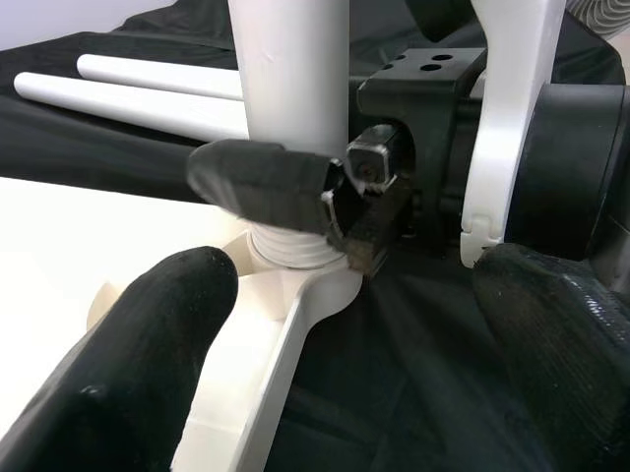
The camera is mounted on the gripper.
- viewer distance to the point at <317, 369>: 16.5 centimeters
- the point at <498, 101> depth estimate: 9.0 centimeters
- extra camera distance the point at <373, 343> compared to the point at <337, 111>: 4.9 centimeters
- viewer distance to the point at <339, 177>: 10.3 centimeters
- depth of the point at <147, 335>: 6.2 centimeters
- the point at <169, 392> distance to camera: 6.4 centimeters
